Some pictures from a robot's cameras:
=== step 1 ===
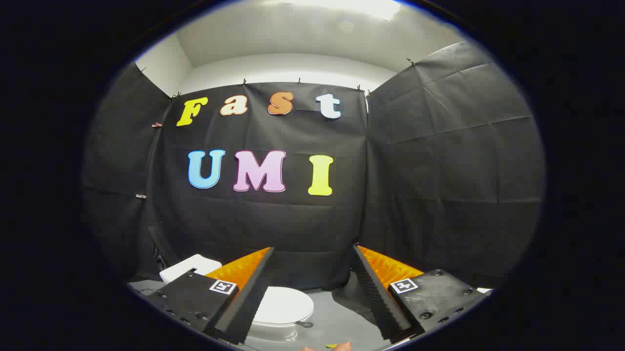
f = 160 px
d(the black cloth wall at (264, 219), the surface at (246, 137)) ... 69cm
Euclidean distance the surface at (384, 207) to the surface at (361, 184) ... 28cm
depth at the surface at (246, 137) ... 103cm
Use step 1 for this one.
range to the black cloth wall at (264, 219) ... 101cm
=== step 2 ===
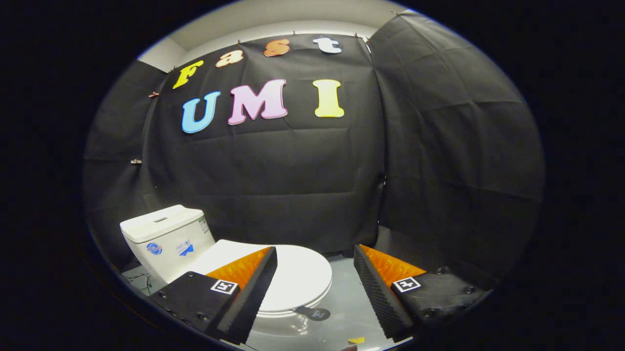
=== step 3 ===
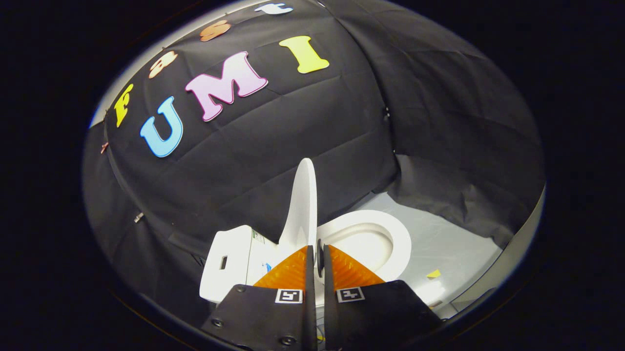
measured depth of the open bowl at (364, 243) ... 58cm
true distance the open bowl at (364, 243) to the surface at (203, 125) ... 101cm
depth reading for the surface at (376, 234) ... 57cm
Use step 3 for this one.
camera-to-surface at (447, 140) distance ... 68cm
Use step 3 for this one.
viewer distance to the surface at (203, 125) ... 61cm
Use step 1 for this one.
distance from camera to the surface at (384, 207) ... 95cm
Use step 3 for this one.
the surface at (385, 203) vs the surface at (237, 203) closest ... The surface at (237, 203)
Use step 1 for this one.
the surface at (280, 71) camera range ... 118cm
